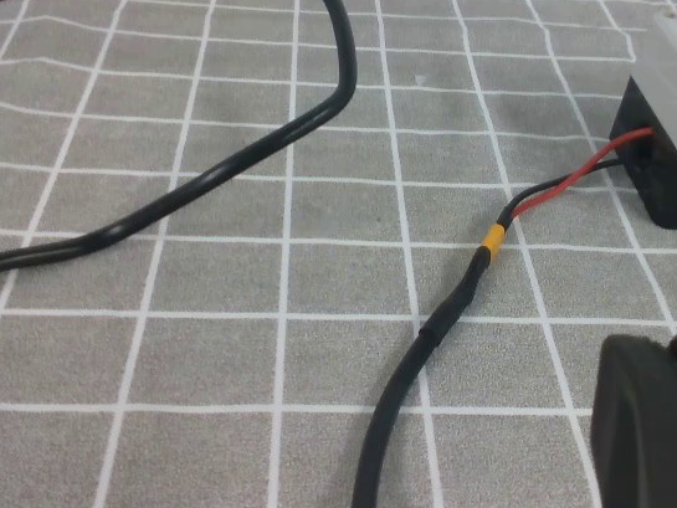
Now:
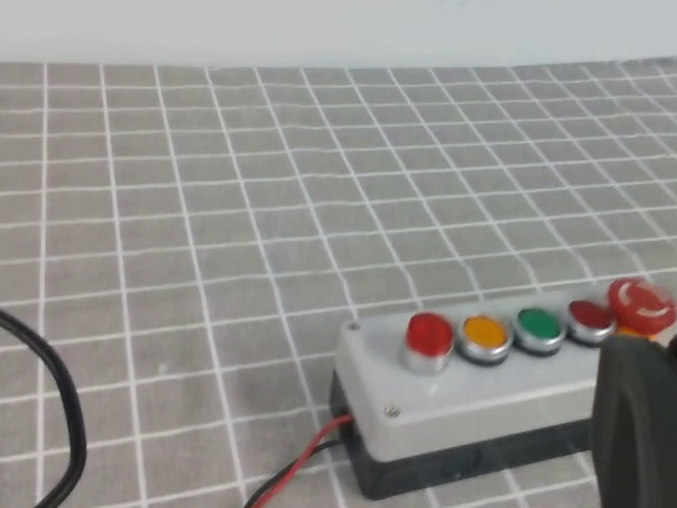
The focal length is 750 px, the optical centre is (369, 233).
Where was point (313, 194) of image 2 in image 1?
out of view
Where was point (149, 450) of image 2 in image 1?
[405, 142]
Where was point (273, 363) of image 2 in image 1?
[543, 95]
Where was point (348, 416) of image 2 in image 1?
[646, 129]
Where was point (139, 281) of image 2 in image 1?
[395, 9]
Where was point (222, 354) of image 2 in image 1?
[484, 80]
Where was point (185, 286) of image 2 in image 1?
[444, 19]
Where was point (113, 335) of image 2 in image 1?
[368, 48]
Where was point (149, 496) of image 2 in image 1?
[404, 179]
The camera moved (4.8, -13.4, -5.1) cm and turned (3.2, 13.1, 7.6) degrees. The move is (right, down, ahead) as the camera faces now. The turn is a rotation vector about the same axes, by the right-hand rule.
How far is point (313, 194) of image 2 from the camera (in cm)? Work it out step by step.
In image 1: out of view, so can't triangulate
Depth by eye ≈ 60.0 cm
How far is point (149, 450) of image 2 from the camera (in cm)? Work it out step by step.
In image 1: (405, 142)
Lens distortion: small
With the camera's turn undone = (405, 142) rotated by (-3.2, -13.1, -7.6) degrees = (223, 191)
Shift in y = 191 - 450 = -259 px
Pixels from centre = 191 - 233 = -42 px
Depth = (focal length · move down - pixels from centre · move ahead) / shift = (750 · (-13.4) - (-42) · (-5.1)) / (-259) = (-10050 - 214.2) / (-259) = -10264.2 / (-259) = 39.6 cm
